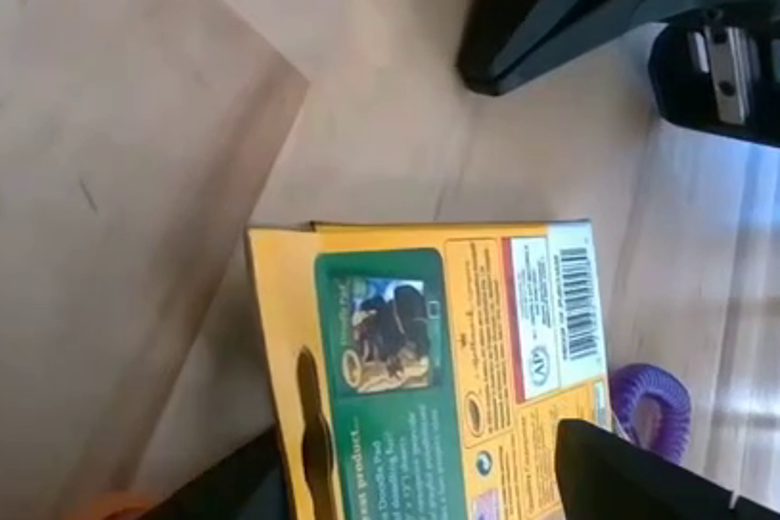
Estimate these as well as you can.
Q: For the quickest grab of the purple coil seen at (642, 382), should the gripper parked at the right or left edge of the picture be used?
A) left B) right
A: B)
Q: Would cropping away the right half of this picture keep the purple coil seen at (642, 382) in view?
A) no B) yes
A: A)
